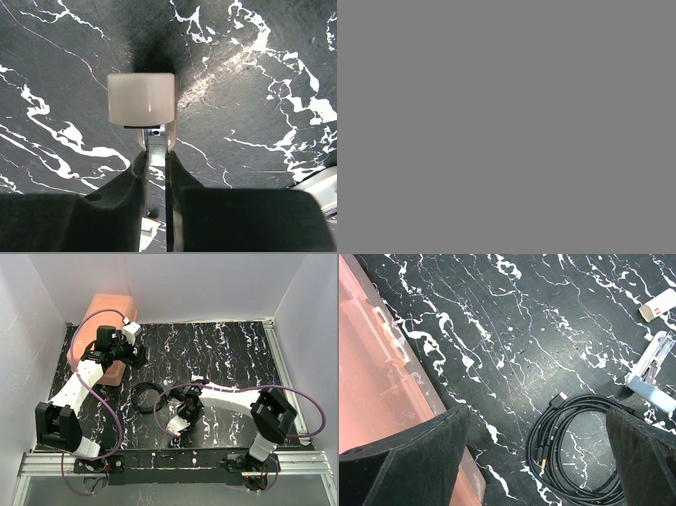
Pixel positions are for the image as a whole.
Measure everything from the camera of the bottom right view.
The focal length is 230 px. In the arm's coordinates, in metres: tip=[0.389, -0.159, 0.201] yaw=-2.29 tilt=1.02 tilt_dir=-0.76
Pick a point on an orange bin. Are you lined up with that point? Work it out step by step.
Orange bin: pixel (353, 380)
Going straight down, the gripper lands at: (530, 412)
Gap right in the image ≈ -0.170 m
Gap up in the image ≈ 0.028 m
Image right, in the arm's axes = (cos(yaw), sin(yaw)) = (cos(-2.29), sin(-2.29)) = (-0.659, -0.752)
Image up, in the arm's axes = (-sin(yaw), cos(yaw)) = (0.752, -0.659)
Move = gap right · image right + gap up · image up = -0.170 · (-0.659, -0.752) + 0.028 · (0.752, -0.659) = (0.133, 0.109) m
Target = tip + move = (0.389, -0.159) + (0.133, 0.109) = (0.522, -0.050) m
Length of the move = √(0.133² + 0.109²) = 0.172 m
Lined up (within 0.02 m)? 0.172 ≥ 0.02, so no
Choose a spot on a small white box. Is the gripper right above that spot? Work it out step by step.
Small white box: pixel (660, 304)
Going straight down, the gripper lands at: (530, 412)
Gap right in the image ≈ 0.194 m
Gap up in the image ≈ 0.161 m
Image right, in the arm's axes = (cos(yaw), sin(yaw)) = (cos(-2.29), sin(-2.29)) = (-0.659, -0.752)
Image up, in the arm's axes = (-sin(yaw), cos(yaw)) = (0.752, -0.659)
Move = gap right · image right + gap up · image up = 0.194 · (-0.659, -0.752) + 0.161 · (0.752, -0.659) = (-0.007, -0.252) m
Target = tip + move = (0.389, -0.159) + (-0.007, -0.252) = (0.382, -0.411) m
Length of the move = √((-0.007)² + (-0.252)²) = 0.252 m
Lined up (within 0.02 m)? 0.252 ≥ 0.02, so no
